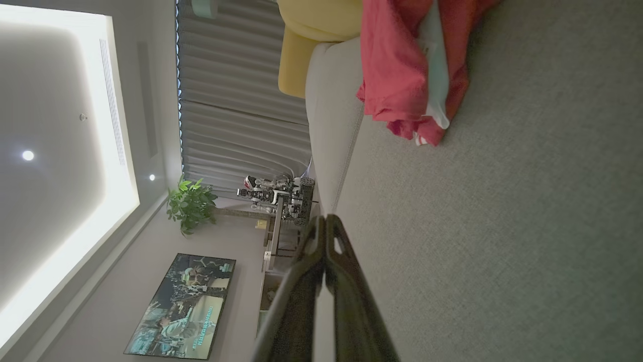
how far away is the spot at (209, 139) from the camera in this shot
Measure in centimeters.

About 388.5 centimeters.

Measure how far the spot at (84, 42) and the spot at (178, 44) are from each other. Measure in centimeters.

My estimate is 120.7 centimeters.

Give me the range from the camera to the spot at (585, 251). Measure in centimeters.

Its depth is about 10.9 centimeters.

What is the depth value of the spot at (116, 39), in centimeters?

About 252.6 centimeters from the camera.

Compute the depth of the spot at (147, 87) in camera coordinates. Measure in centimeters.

319.0 centimeters or so.

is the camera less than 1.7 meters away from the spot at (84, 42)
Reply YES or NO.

NO

